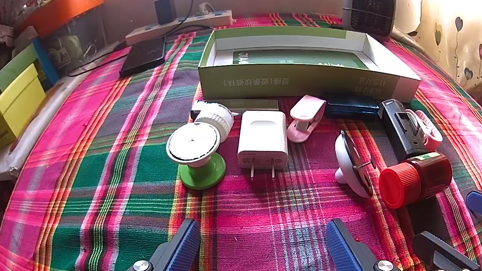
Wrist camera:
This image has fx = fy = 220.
Prompt: The green-footed white disc stand at pixel [196, 152] is where the open green box at pixel [308, 82] needs to go. Does it have to move closer to the camera or farther from the camera?
Response: closer

Prompt: To reach the green-footed white disc stand at pixel [196, 152], does the pink clip need to go left or right, judging by the image?
Response: left

Prompt: What horizontal direction, left or right, takes the green-footed white disc stand at pixel [196, 152] to the open green box at pixel [308, 82] in this picture?
Response: right

